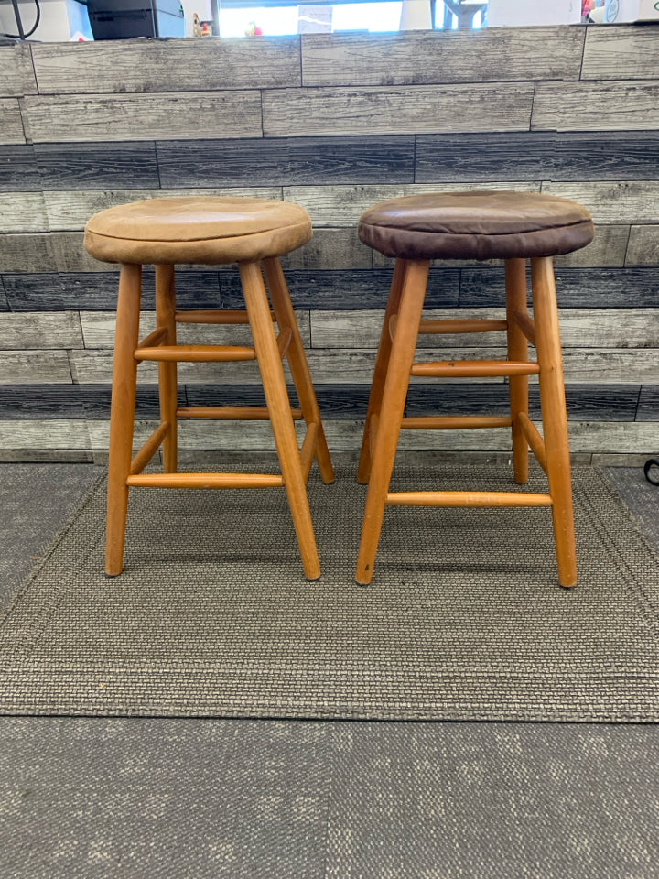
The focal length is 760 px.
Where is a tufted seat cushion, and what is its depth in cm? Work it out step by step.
Pixel: (476, 226)
Edge pixels: (359, 226), (591, 224)
Apparent span = √((591 − 359)² + (226 − 224)²) = 232 px
Actual span ≈ 34.9 cm
Distance = focal length × actual span ÷ apparent span = 760 × 34.9 ÷ 232 = 114.3 cm
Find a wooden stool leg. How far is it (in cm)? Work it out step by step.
Pixel: (393, 414)
Edge pixels: (362, 584), (420, 260)
Apparent span = √((420 − 362)² + (584 − 260)²) = 329 px
Actual span ≈ 54.1 cm
Distance = focal length × actual span ÷ apparent span = 760 × 54.1 ÷ 329 = 125.0 cm
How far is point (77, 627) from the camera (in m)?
1.276
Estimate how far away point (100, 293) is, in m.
1.630
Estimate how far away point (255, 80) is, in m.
1.446
